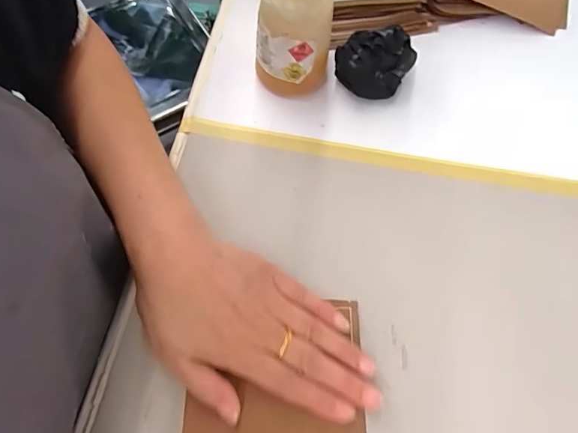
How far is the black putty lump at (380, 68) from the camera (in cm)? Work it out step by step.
Endpoints: (334, 60), (416, 60)
Physical size: about 7.1 cm
Size in the image = 416 - 334 = 82 px
Focal length: about 430 px
Distance from the camera = focal length * physical size / size in the image = 430 * 7.1 / 82 = 37.2 cm
